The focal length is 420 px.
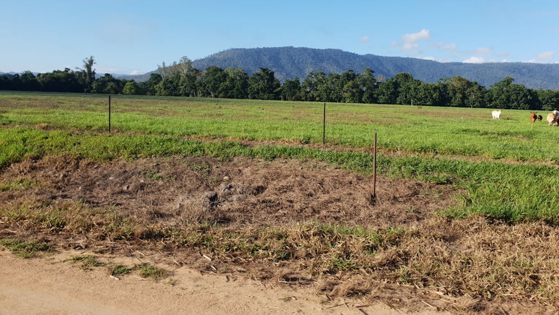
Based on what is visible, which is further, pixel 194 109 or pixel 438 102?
pixel 438 102

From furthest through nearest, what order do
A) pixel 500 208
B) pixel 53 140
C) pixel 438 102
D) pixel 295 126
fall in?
pixel 438 102 → pixel 295 126 → pixel 53 140 → pixel 500 208

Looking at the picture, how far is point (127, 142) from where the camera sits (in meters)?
10.6

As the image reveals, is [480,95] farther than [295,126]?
Yes

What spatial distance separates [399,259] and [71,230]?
4.02 metres

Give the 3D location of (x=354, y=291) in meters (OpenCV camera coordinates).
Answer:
(0.69, 1.24, 3.85)

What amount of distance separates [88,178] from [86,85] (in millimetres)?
80365

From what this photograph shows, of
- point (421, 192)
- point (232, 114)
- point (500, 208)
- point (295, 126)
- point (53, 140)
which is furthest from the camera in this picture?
point (232, 114)

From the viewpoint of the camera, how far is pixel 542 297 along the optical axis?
3734 mm

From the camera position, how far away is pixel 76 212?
5871 millimetres

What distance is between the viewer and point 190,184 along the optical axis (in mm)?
7559

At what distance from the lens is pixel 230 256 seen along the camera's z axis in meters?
4.63

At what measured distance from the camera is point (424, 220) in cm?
591

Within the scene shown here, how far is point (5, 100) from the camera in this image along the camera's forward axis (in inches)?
1229

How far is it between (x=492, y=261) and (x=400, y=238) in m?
1.04

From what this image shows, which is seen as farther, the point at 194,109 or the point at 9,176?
the point at 194,109

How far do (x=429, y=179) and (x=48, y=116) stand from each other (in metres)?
16.9

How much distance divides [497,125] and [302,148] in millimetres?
17333

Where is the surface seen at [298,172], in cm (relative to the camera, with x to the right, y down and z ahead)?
(37, 28, 799)

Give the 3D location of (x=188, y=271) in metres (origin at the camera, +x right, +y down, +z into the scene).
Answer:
(-0.93, 1.16, 4.27)

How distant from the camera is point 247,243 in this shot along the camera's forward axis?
4.93 m

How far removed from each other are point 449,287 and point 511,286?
1.87 feet

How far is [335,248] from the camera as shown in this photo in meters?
4.77
